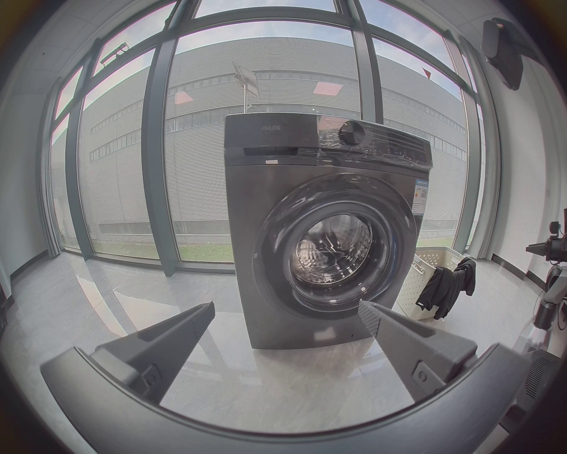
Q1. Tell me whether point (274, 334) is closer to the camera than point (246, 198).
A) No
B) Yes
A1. A) No

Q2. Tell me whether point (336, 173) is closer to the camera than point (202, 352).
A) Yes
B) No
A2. A) Yes

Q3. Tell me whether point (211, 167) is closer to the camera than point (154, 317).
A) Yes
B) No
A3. B) No

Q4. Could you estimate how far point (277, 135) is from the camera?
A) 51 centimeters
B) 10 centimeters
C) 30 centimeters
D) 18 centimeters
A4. C) 30 centimeters

